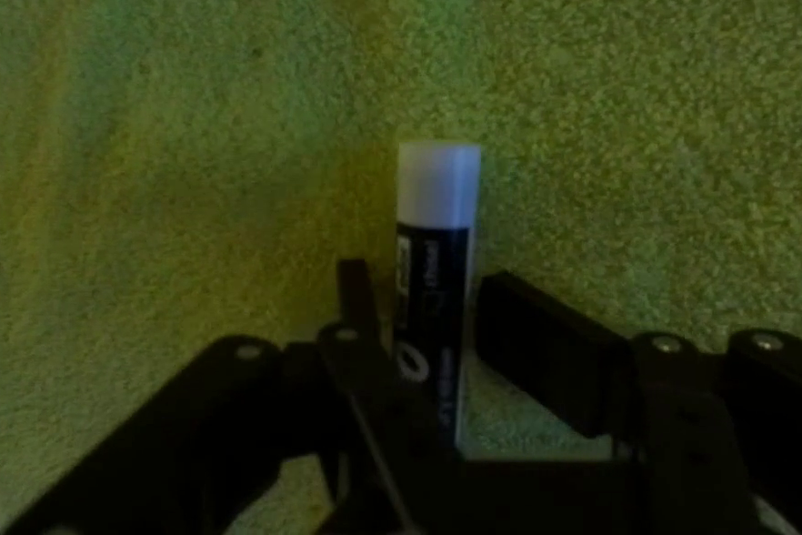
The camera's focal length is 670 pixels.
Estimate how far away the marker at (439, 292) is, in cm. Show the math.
Actual span ≈ 1.7 cm
Edges: (395, 289), (467, 294)
Span in the image = √((467 − 395)² + (294 − 289)²) = 72 px
Depth = focal length × actual span ÷ span in the image = 670 × 1.7 ÷ 72 = 15.8 cm
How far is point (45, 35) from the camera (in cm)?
19.5
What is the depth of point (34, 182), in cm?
20.4
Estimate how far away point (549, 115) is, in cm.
15.1
